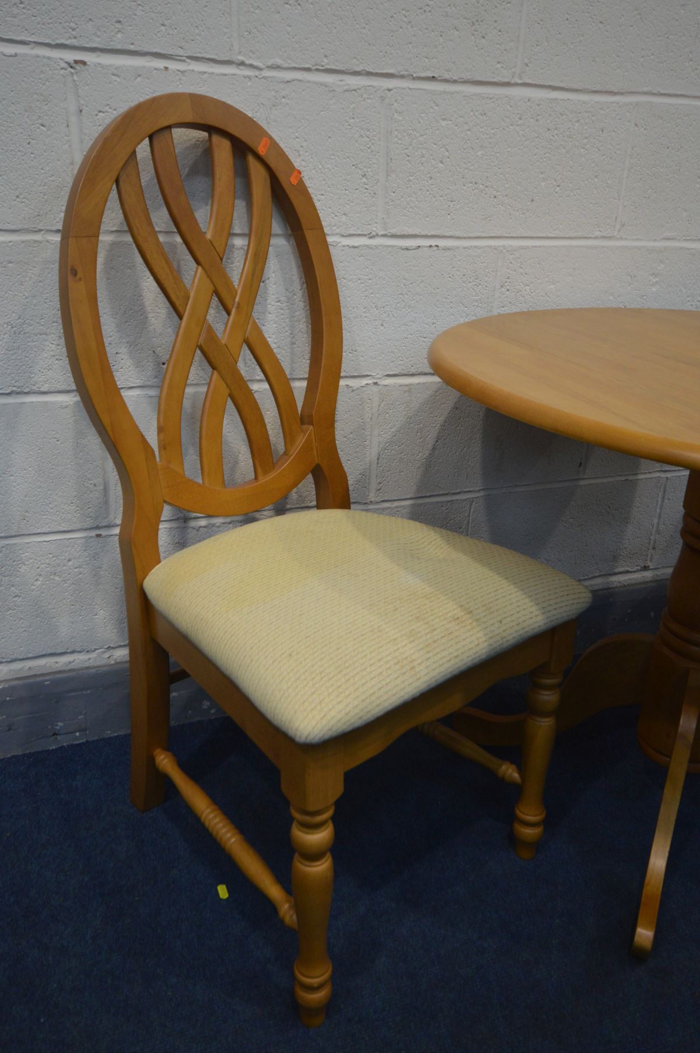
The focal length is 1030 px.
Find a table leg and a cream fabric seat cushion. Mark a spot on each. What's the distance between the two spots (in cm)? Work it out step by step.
Table leg: pixel (667, 819), depth ≈ 128.9 cm
Cream fabric seat cushion: pixel (353, 611), depth ≈ 107.1 cm
Gap across the image ≈ 48.3 cm
Depth gap = 128.9 - 107.1 = 21.8 cm
Total distance = √(gap across the image² + depth gap²) = √(48.3² + 21.8²) = 53.0 cm
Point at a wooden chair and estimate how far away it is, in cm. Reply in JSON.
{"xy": [287, 580], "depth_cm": 112.2}
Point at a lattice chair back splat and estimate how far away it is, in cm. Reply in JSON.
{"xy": [195, 308], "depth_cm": 123.0}
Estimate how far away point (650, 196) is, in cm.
153.8
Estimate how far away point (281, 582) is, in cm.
111.9
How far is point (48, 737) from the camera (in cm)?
151.1
